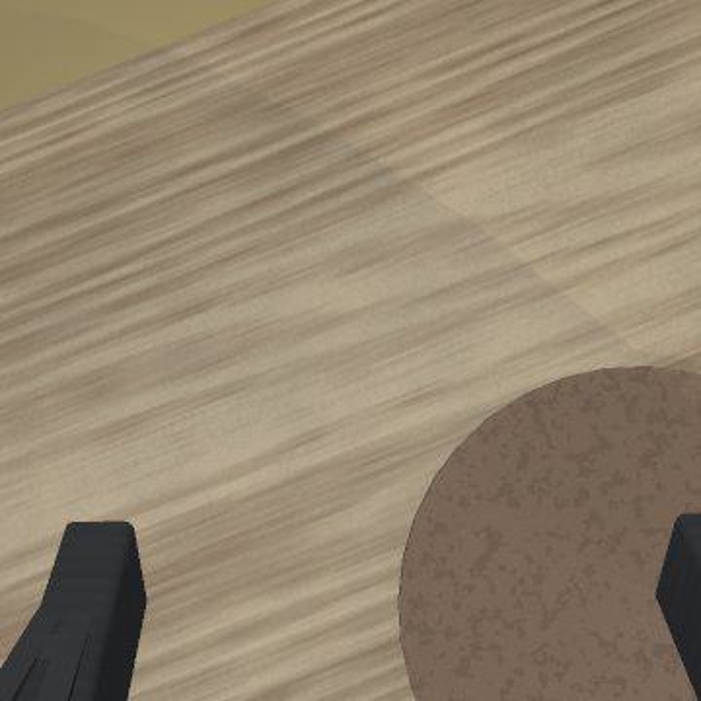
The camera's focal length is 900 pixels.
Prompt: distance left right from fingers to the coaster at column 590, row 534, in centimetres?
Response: Roughly 3.6 cm to the right for the coaster at column 590, row 534.

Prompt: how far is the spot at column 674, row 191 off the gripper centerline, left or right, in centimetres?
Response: I'd say 5.6 cm to the right.

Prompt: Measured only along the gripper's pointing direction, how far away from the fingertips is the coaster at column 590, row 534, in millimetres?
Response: I'd say 26 mm.

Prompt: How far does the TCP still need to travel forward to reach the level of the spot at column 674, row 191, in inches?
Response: Around 2.8 in forward.

